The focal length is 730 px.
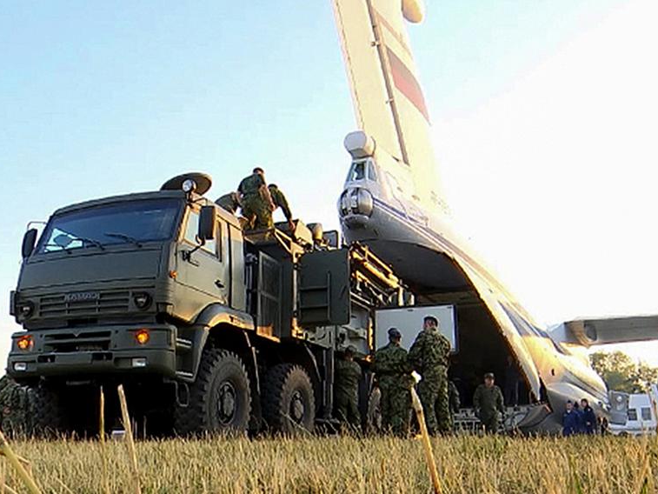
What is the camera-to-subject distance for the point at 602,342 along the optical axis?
20636 millimetres

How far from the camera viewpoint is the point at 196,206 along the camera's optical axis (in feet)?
22.9

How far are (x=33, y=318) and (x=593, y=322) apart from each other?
51.3 feet

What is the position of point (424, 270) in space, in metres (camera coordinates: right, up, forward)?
(1.53, -0.37, 11.66)

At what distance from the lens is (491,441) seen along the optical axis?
17.6ft

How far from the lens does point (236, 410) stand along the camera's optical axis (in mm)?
6934

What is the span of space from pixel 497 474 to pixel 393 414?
549 cm

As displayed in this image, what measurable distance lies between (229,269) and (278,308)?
92cm

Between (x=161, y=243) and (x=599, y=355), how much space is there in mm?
68562

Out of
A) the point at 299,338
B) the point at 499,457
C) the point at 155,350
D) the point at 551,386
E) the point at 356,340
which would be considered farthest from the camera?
the point at 551,386

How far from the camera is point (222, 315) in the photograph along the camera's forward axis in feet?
22.1

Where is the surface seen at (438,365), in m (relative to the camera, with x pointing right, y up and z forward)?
(1.22, -1.32, 8.14)

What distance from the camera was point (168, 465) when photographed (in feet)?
11.3

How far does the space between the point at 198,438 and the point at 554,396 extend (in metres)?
7.60

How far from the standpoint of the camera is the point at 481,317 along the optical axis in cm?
1209

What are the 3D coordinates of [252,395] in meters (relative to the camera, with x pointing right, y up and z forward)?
(-0.78, -1.51, 7.45)

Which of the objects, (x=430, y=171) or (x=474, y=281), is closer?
(x=474, y=281)

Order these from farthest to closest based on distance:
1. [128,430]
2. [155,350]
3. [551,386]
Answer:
[551,386] > [155,350] > [128,430]

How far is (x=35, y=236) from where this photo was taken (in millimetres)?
7256

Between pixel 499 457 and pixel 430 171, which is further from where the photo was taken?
pixel 430 171

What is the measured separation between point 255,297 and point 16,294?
7.56 ft

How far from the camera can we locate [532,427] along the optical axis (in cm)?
1225
